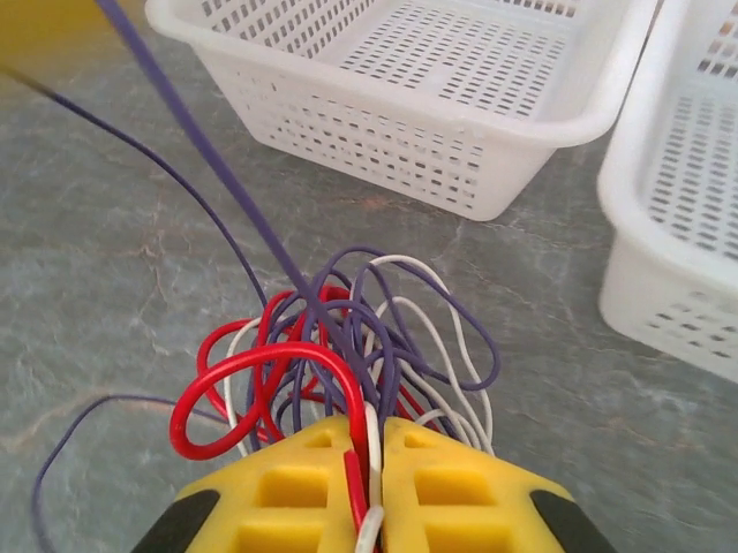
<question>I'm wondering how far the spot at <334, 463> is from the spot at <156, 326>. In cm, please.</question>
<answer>22 cm</answer>
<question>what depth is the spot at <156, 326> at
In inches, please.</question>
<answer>10 in</answer>
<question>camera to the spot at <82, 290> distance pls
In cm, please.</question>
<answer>27 cm</answer>
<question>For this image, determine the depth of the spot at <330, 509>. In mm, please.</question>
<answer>60 mm</answer>
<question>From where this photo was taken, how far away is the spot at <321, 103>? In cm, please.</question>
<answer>25 cm</answer>
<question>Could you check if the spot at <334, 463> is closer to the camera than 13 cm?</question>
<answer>yes</answer>
